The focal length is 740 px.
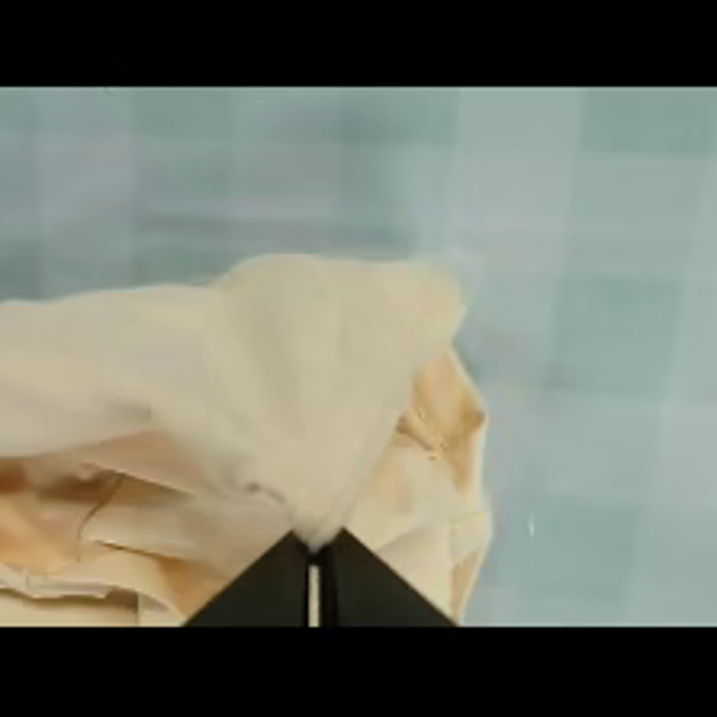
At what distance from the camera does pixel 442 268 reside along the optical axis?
0.28m

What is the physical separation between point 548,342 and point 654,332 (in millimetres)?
36

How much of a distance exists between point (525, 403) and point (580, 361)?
2.5 centimetres

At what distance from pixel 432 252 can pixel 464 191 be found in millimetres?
24

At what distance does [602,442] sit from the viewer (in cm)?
28.0

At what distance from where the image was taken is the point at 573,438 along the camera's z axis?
11.08 inches

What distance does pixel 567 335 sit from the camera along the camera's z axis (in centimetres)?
27.5

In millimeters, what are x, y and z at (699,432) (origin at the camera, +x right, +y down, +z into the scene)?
(122, 27, 273)

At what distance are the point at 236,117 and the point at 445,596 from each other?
0.20 m

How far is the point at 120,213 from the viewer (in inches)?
11.61

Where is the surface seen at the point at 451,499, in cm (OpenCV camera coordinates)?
(3.5, 5.3, 27.5)

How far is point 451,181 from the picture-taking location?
272 mm

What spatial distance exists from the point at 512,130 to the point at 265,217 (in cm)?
9.5

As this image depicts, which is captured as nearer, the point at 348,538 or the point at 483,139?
the point at 348,538

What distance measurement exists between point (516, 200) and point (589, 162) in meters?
0.03

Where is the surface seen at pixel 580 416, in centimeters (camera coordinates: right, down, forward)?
(8.2, 2.2, 28.0)

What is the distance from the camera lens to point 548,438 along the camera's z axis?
28.3 cm

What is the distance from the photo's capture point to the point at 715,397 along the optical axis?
270 millimetres

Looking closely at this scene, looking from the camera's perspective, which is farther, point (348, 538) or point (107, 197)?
point (107, 197)

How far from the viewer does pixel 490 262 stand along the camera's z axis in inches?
10.83

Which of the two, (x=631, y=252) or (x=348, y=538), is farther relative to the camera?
(x=631, y=252)
